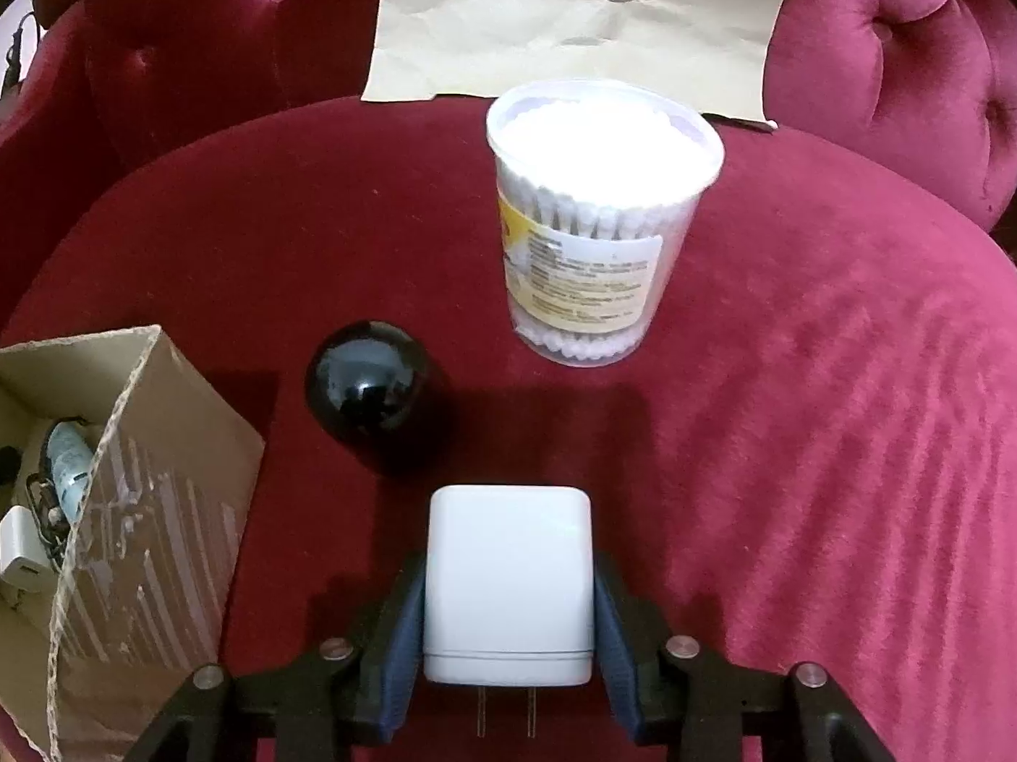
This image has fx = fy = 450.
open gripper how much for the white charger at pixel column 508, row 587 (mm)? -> I'd say 40 millimeters.
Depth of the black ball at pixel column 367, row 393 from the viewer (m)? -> Estimated at 0.112 meters.
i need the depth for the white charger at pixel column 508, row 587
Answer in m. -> Around 0.101 meters.
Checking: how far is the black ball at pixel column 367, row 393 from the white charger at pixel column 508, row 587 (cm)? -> Roughly 6.1 centimeters in a straight line.
